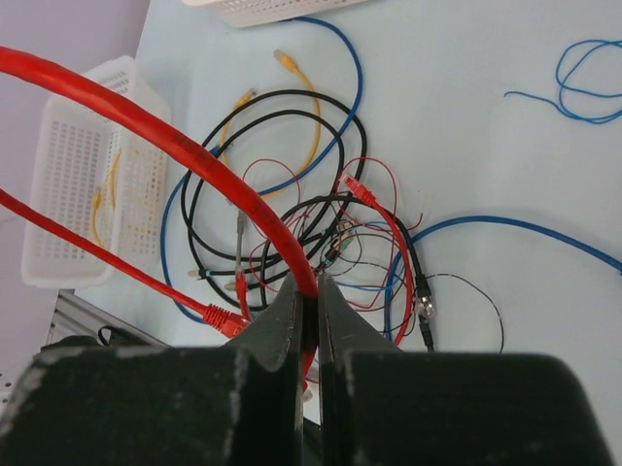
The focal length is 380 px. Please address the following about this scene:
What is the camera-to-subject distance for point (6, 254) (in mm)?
674

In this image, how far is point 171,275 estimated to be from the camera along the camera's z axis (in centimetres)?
59.3

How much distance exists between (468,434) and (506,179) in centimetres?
38.9

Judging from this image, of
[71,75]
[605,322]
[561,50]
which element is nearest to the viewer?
[71,75]

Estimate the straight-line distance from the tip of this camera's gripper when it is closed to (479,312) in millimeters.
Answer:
274

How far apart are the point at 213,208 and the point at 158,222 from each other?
0.114 m

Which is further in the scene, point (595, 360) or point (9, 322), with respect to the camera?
point (9, 322)

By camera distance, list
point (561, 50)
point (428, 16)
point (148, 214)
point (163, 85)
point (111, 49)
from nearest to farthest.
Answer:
1. point (561, 50)
2. point (428, 16)
3. point (148, 214)
4. point (163, 85)
5. point (111, 49)

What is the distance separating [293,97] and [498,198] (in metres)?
0.300

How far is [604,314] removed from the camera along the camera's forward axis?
31.6 cm

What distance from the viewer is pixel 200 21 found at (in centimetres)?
65.2

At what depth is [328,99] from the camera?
0.481 metres

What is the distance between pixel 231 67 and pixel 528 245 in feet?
1.613

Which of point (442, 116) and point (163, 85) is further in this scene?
point (163, 85)

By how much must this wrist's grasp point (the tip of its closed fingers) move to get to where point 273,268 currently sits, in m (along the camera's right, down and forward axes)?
(-0.052, 0.026, 0.341)

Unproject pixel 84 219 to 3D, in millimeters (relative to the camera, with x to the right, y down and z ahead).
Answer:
(-433, -29, 706)

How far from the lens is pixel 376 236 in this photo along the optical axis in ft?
1.405

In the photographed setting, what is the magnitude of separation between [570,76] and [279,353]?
0.414m

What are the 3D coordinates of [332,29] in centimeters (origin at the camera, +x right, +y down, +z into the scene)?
(2.3, -27.2, 49.9)

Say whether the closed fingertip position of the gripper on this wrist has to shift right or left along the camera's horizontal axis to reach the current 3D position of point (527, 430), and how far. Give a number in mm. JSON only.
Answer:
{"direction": "right", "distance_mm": 18}

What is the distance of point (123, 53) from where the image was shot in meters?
0.777

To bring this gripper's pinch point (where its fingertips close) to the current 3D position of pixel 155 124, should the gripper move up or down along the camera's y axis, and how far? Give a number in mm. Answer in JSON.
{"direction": "up", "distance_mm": 41}

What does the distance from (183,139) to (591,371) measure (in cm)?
37.3

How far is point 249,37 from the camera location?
58.4 cm

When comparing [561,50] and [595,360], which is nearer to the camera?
[595,360]

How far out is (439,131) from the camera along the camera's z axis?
411mm

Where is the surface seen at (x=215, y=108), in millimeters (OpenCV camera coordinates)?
(-158, -201, 599)
